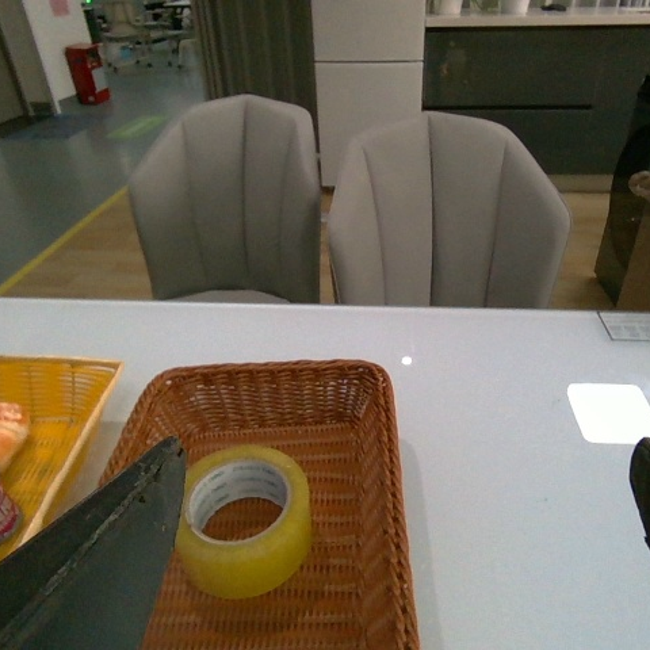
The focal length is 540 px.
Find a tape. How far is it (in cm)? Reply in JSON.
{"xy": [241, 568], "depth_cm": 38.1}
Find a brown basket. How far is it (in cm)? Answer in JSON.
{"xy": [325, 412], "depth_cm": 57.0}
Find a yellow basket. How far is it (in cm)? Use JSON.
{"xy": [62, 392], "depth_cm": 59.2}
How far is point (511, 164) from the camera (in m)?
1.021
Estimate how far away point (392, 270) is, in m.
1.117
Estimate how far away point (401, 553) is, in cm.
38.1
